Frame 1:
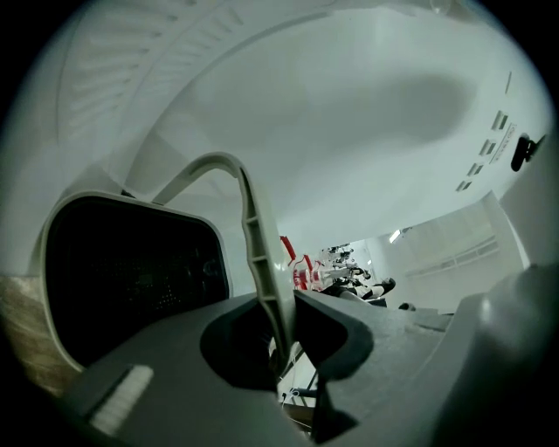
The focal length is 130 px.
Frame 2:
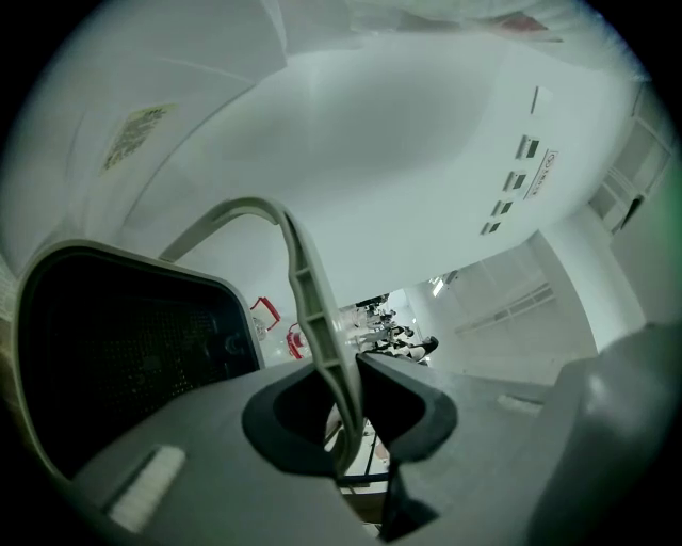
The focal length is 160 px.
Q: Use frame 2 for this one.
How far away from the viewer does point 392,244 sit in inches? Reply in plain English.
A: The z-distance from the camera to point 392,244 is 21.6 inches.
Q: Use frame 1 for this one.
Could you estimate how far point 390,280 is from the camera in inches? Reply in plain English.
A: The z-distance from the camera to point 390,280 is 65.5 inches.
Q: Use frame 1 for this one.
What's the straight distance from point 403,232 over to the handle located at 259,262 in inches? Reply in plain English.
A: The real-world distance between point 403,232 and the handle located at 259,262 is approximately 191.1 inches.
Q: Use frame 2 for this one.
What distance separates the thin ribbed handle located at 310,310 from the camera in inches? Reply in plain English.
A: From where the picture was taken, the thin ribbed handle located at 310,310 is about 3.7 inches away.
